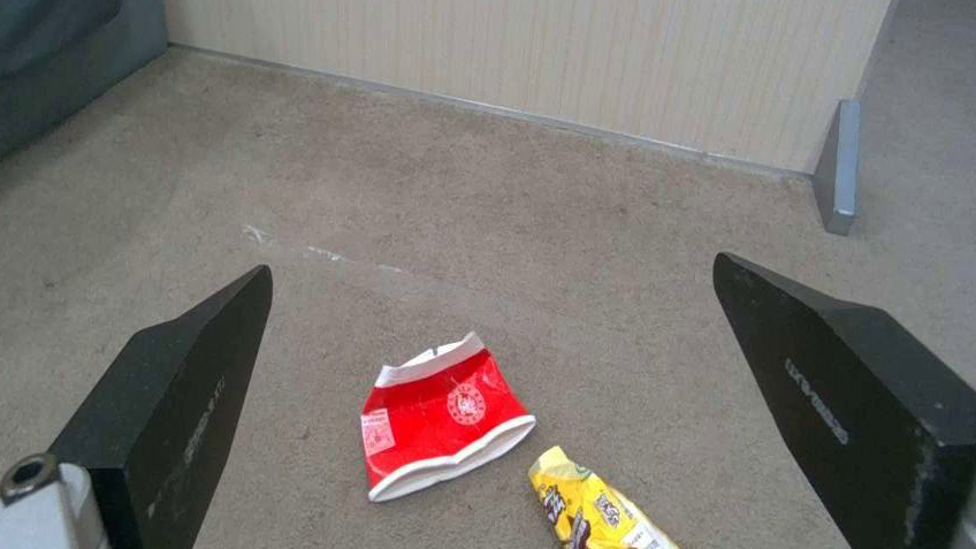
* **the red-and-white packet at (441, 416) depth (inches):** 21.8
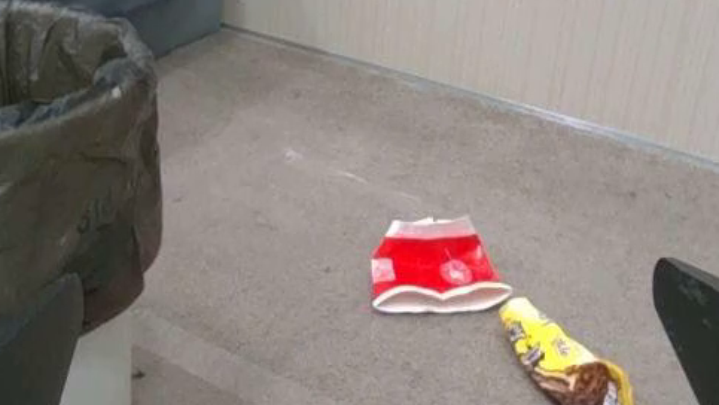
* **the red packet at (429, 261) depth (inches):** 35.7
